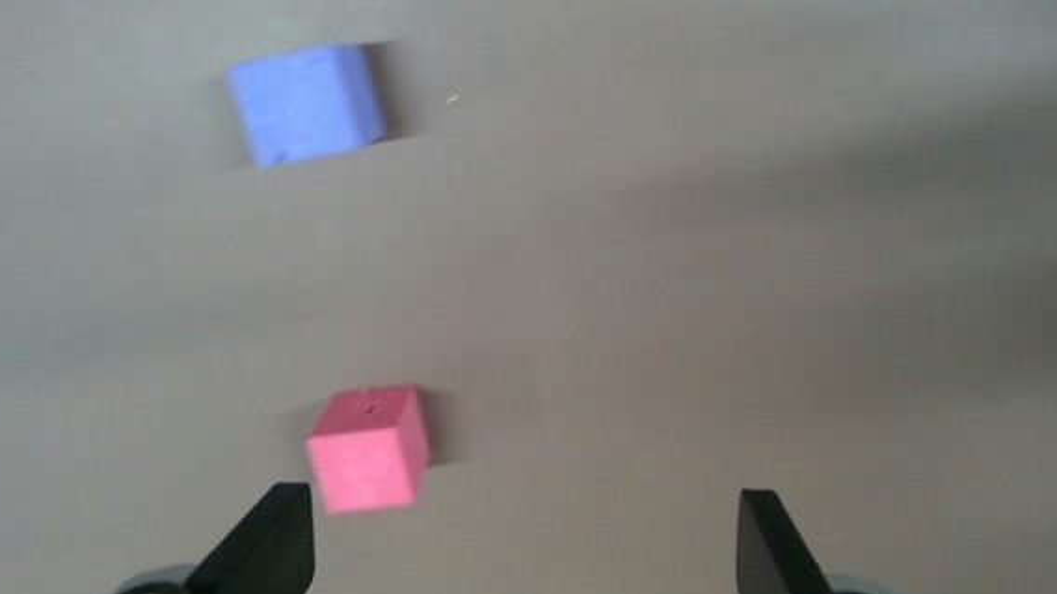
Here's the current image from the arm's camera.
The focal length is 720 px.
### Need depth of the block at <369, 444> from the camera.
18.6 inches

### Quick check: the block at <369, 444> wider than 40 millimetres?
yes

